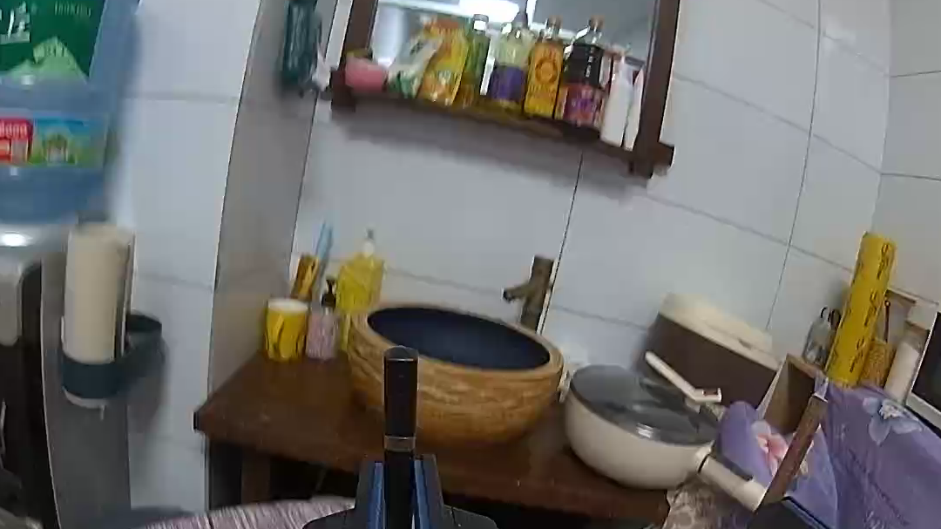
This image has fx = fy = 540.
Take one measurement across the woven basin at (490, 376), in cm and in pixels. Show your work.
Real span ≈ 34.2 cm
Opposite edges: (349, 360), (555, 395)
Span in the image = √((555 - 349)² + (395 - 360)²) = 209 px
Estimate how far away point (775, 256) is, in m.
1.072
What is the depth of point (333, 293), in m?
1.100
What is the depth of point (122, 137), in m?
0.752
